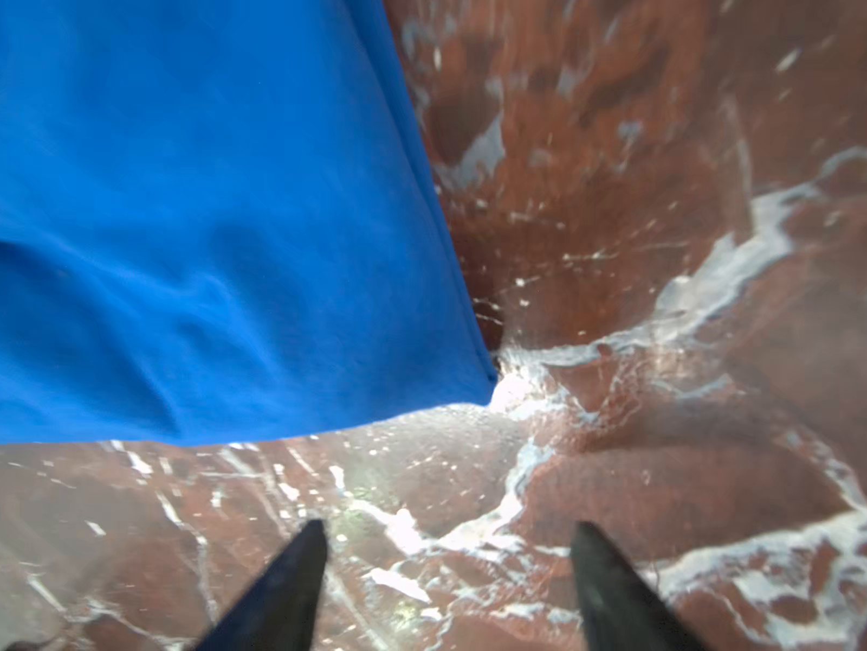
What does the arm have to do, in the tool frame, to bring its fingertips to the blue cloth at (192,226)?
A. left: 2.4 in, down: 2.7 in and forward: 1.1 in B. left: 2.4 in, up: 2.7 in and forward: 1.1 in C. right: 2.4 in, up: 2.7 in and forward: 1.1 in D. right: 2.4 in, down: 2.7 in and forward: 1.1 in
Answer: B
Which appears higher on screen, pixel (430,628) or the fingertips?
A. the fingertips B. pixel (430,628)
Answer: A
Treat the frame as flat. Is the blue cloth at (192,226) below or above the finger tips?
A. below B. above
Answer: B
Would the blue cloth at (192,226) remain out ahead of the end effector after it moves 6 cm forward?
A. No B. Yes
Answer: A
